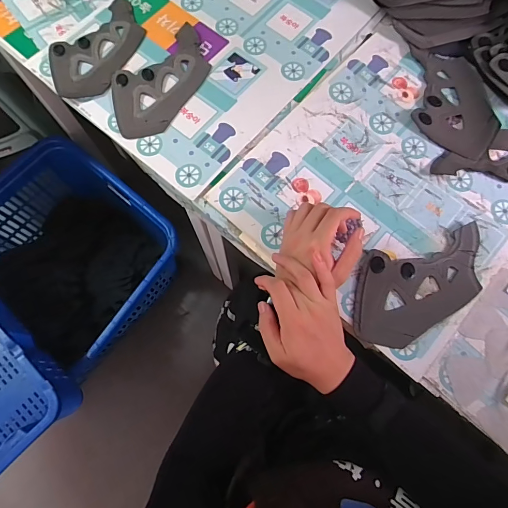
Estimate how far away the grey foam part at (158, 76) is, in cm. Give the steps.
Opposite edges: (117, 127), (207, 61)
True span ≈ 18.4 cm
Span in pixels = √((207 - 117)² + (127 - 61)²) = 112 px
Focal length ≈ 360 px
Depth = focal length × true span / span in pixels = 360 × 18.4 / 112 = 59.1 cm
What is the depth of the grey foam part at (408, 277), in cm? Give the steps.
Opposite edges: (355, 288), (481, 288)
True span ≈ 17.6 cm
Span in pixels = 481 - 355 = 126 px
Depth = focal length × true span / span in pixels = 360 × 17.6 / 126 = 50.3 cm
